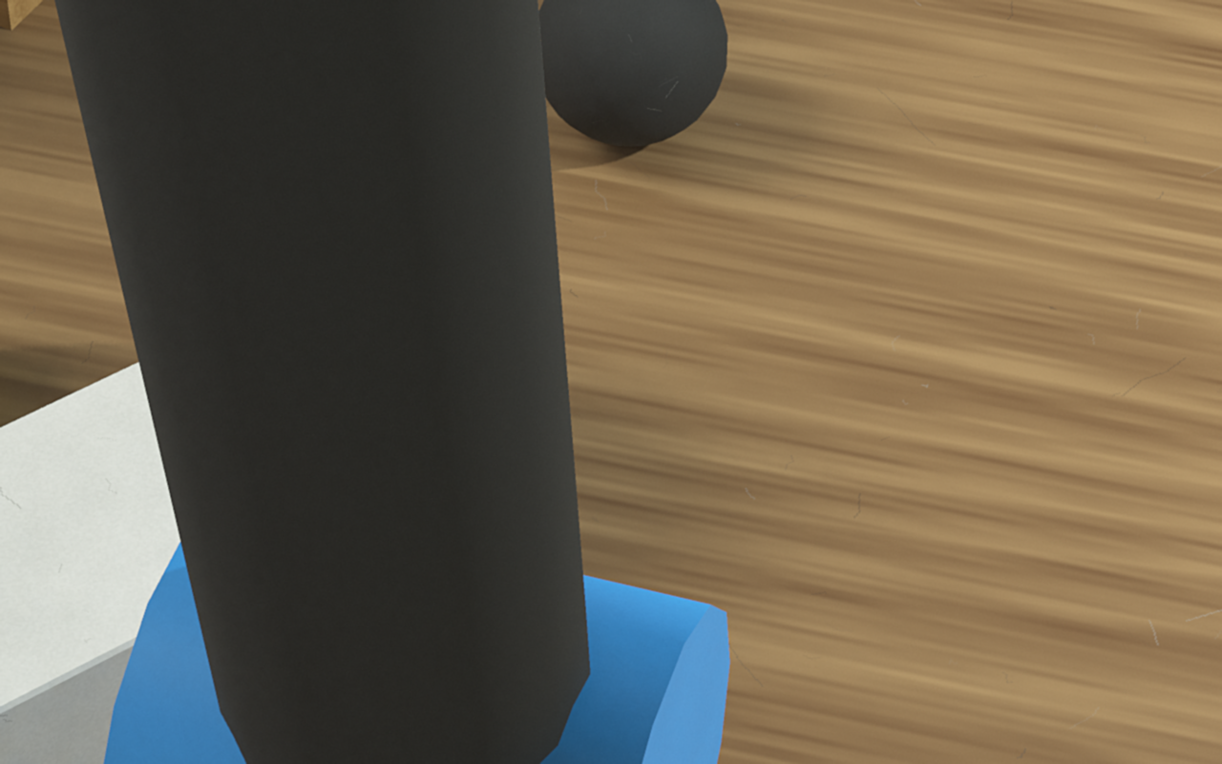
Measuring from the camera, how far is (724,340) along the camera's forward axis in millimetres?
768

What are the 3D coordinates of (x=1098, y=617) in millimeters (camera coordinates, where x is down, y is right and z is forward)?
(46, 94, 714)

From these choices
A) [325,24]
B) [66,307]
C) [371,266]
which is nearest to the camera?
[325,24]

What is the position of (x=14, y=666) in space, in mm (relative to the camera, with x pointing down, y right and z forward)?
(48, -102, 629)

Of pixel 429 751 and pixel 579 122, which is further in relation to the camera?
pixel 579 122

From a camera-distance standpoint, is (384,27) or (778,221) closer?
(384,27)

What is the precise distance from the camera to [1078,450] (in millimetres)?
746

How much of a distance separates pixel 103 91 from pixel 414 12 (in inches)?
1.43

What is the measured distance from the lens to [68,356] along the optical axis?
0.763m

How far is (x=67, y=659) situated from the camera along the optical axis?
2.067 ft

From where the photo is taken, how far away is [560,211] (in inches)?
31.36

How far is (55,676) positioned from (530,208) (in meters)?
0.251

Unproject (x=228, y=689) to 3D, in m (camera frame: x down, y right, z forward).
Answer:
(0.040, -0.049, 0.473)

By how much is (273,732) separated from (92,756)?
18.3 cm

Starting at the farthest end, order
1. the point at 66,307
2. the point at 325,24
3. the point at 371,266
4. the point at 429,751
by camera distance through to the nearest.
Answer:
the point at 66,307 → the point at 429,751 → the point at 371,266 → the point at 325,24

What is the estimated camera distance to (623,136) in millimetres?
795

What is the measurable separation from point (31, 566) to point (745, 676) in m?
0.141

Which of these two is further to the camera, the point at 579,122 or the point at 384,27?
the point at 579,122

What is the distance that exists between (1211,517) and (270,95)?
1.326 feet

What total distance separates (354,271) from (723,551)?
345 mm

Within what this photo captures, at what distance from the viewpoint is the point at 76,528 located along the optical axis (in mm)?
652

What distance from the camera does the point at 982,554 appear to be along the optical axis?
725 mm

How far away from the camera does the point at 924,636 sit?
71.0cm
